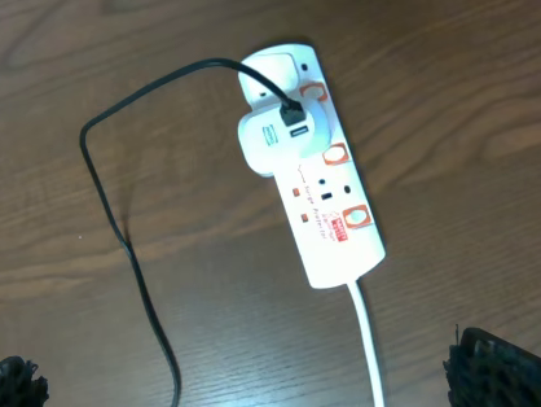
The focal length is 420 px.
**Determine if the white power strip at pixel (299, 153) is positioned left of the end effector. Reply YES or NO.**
NO

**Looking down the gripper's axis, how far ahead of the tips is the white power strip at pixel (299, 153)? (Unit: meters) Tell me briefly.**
Around 0.237 meters forward.

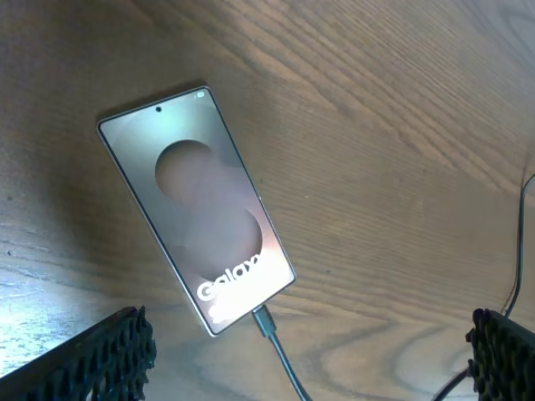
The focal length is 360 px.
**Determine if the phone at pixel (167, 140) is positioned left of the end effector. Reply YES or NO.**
YES

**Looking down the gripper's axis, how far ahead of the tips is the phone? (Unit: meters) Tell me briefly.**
Around 0.164 meters forward.

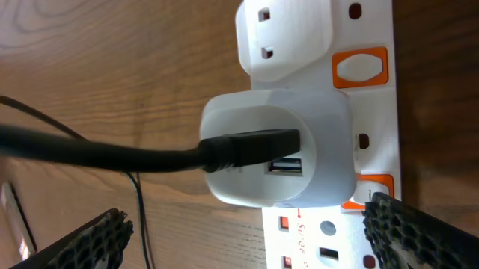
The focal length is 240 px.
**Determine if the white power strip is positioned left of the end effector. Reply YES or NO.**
NO

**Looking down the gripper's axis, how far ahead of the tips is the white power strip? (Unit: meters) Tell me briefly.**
Around 0.041 meters forward.

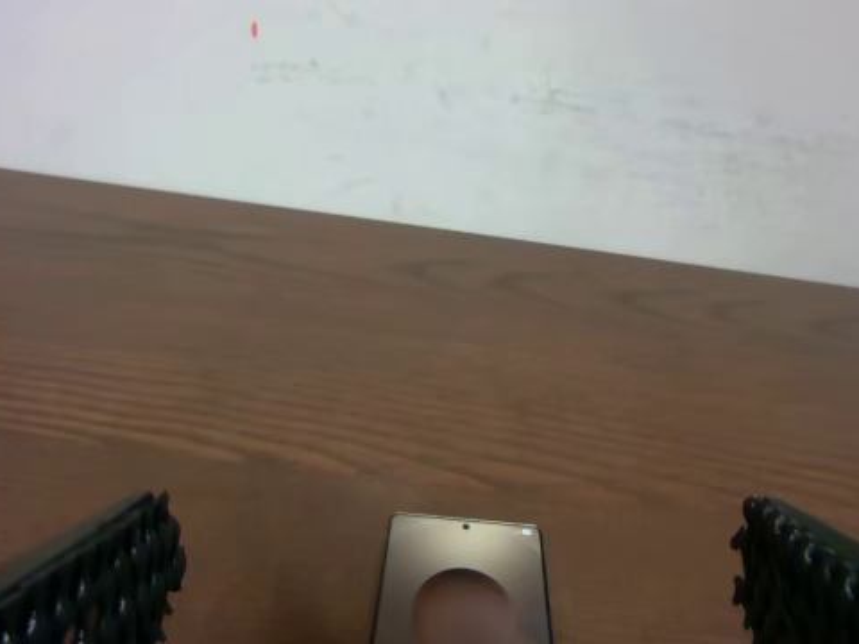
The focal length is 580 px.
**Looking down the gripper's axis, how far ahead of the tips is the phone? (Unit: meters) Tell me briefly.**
Around 0.113 meters forward.

